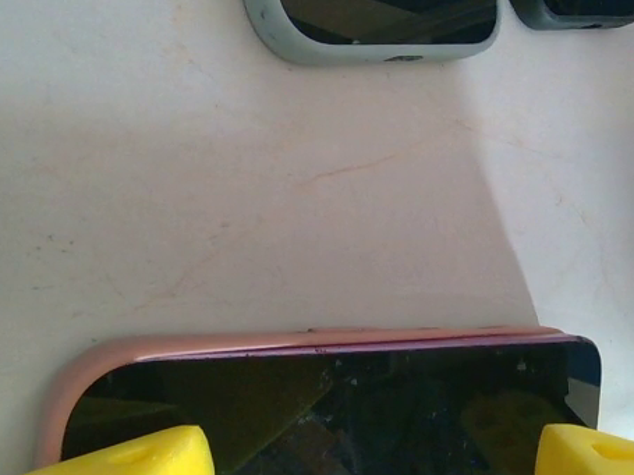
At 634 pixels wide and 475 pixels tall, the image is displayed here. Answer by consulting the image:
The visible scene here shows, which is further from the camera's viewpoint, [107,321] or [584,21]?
[584,21]

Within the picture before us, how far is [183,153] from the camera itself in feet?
0.351

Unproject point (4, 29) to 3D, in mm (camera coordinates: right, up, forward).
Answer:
(-49, 33, 91)

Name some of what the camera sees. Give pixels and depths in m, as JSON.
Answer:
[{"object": "pink phone case", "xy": [67, 383], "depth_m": 0.093}]

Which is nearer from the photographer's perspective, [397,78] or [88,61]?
[88,61]

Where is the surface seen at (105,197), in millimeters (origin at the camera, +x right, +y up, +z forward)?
(-37, 7, 99)

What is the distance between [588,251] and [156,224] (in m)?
0.154

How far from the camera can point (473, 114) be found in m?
0.154

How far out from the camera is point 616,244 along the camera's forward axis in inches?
7.91

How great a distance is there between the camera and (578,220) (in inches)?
7.33

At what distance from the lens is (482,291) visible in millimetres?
157

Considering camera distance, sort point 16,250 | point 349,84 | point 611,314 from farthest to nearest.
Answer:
point 611,314, point 349,84, point 16,250

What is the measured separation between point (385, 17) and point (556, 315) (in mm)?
114

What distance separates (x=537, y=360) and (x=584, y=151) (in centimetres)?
8.6

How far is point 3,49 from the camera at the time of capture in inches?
3.58

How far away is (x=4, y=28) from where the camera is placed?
9.1cm

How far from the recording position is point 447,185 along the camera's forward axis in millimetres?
148

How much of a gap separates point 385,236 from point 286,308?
0.032m
